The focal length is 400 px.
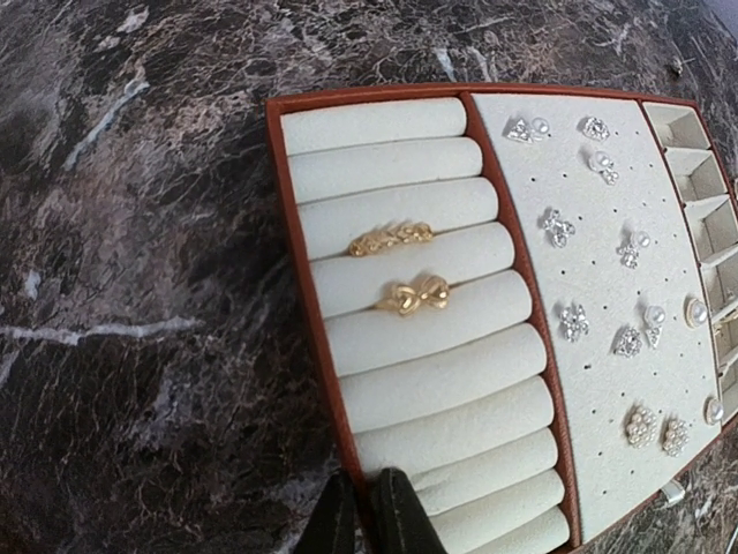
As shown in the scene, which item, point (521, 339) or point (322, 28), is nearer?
point (521, 339)

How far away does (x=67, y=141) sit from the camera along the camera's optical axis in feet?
0.352

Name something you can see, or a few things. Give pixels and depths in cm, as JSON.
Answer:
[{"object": "tray", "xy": [444, 387], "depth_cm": 9.4}]

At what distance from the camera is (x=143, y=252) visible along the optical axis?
108 millimetres

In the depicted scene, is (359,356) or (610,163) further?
(610,163)

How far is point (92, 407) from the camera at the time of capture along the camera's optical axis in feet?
0.319

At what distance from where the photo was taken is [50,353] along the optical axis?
9.7 cm

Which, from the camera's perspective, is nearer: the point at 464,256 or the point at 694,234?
the point at 464,256

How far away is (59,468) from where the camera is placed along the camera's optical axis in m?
0.091

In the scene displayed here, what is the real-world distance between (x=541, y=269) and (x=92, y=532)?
0.532 feet

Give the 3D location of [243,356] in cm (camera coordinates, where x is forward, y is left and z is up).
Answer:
(10.9, 3.3, -2.2)

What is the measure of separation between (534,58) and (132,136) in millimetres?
169

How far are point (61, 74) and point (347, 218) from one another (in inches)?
5.18

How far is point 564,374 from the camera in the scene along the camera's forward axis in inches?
3.93

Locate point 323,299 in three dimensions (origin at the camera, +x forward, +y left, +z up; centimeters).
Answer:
(9.3, 0.8, -0.5)

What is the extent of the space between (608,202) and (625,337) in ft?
0.147

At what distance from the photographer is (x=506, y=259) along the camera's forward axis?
10.4 cm

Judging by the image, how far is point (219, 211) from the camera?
114 millimetres
